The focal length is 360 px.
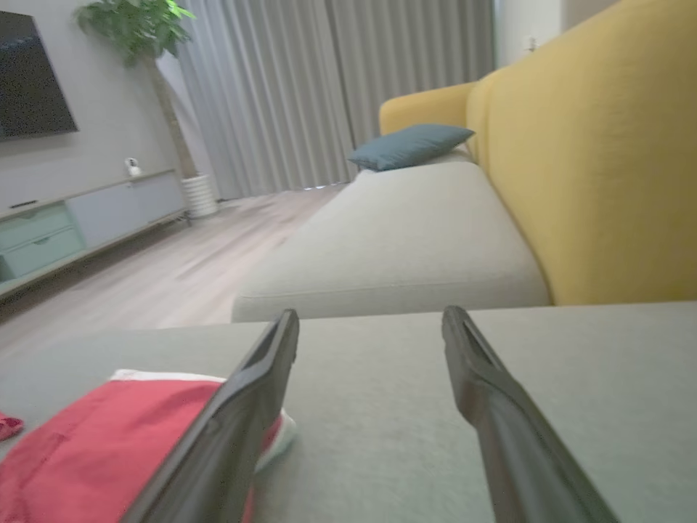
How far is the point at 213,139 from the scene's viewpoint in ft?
13.237

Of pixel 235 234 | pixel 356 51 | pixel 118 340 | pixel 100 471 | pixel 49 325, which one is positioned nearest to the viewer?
pixel 100 471

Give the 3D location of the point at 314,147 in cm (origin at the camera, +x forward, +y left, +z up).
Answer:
(381.3, 35.1, 116.5)

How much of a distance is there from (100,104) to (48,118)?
0.538 metres

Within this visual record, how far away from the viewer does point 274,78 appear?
366.0 centimetres

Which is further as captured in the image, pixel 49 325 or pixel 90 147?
pixel 90 147

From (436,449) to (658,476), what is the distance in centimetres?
12.2

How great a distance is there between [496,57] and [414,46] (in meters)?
0.744

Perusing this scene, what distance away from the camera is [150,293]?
1787mm

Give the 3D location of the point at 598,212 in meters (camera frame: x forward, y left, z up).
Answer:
(0.425, -0.307, 0.061)

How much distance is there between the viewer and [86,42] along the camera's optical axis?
2827 mm

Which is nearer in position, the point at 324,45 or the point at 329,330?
the point at 329,330

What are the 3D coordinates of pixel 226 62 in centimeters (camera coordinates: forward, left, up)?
(370.6, 119.9, 195.0)

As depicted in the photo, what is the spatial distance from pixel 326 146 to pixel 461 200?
3116mm

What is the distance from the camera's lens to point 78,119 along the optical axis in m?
2.690

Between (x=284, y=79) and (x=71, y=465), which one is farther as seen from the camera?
(x=284, y=79)

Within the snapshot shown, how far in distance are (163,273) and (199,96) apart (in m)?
2.603

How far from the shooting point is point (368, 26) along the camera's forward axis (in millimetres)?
3320

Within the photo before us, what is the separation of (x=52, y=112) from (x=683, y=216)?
3.249m

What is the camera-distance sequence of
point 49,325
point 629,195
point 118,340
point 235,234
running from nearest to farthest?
point 629,195 → point 118,340 → point 49,325 → point 235,234

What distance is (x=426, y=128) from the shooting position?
1.757 m

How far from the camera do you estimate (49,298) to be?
6.648ft

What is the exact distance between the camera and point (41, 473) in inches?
7.45
